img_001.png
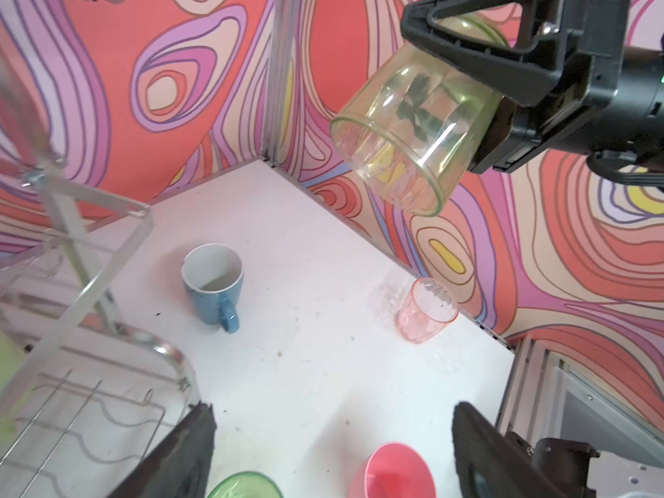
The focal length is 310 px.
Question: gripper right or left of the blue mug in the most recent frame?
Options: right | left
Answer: right

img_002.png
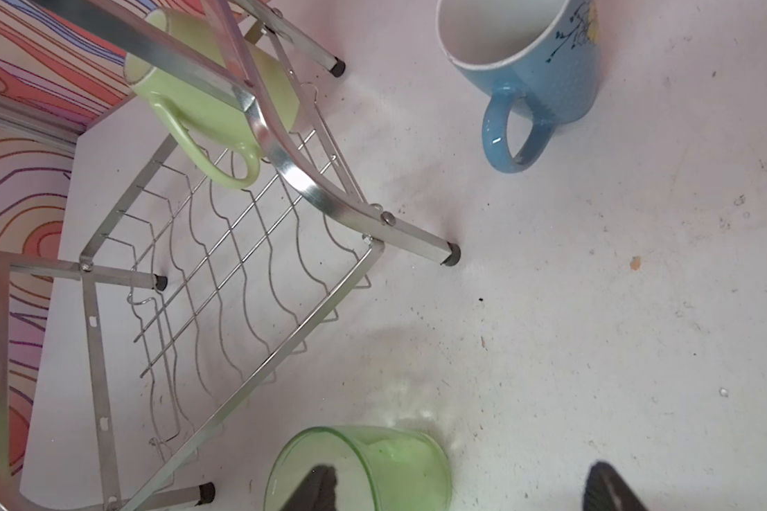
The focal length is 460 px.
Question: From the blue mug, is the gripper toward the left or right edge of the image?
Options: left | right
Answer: left

